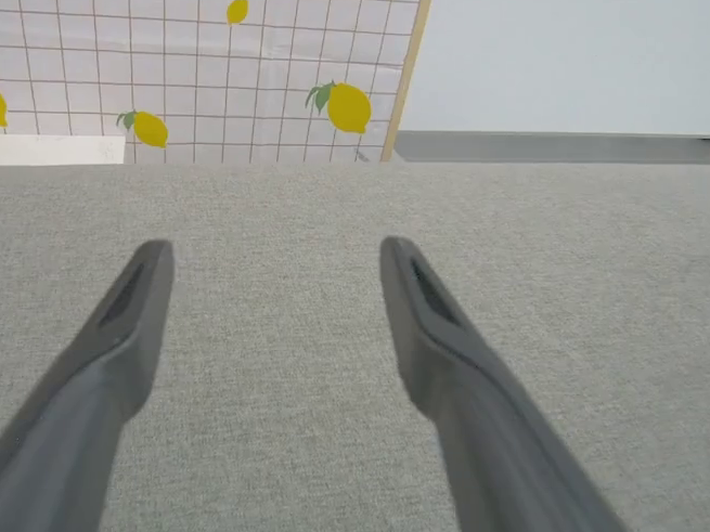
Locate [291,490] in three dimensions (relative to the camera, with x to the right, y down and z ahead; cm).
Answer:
(-2.1, 7.2, 17.6)

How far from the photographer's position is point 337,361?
222 mm

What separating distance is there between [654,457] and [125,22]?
0.698m

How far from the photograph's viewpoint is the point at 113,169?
1.050 feet

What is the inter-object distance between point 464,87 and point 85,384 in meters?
1.077

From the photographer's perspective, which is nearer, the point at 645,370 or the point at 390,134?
the point at 645,370

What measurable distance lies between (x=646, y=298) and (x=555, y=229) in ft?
0.210

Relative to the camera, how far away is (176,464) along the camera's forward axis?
0.172 meters

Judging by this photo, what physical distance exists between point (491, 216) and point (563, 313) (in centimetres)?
8.6

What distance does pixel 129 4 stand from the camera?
0.626m

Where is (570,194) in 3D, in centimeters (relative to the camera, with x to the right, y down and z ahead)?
(14.7, -5.1, 40.1)

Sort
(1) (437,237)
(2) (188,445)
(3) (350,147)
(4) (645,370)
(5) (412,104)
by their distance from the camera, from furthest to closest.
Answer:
(5) (412,104) → (3) (350,147) → (1) (437,237) → (4) (645,370) → (2) (188,445)

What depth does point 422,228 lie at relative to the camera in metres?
0.318

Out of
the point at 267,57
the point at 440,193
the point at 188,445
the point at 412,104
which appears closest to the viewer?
the point at 188,445

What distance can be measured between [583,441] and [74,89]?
0.717 metres

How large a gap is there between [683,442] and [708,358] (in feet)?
0.215

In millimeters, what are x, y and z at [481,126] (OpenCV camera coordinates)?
(253, -287, 1129)

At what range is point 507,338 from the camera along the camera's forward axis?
0.258 metres

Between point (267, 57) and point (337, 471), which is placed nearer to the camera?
point (337, 471)

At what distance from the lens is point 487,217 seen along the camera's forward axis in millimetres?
346

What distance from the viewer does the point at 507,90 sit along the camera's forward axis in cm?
109.2

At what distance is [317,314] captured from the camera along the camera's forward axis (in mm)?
241
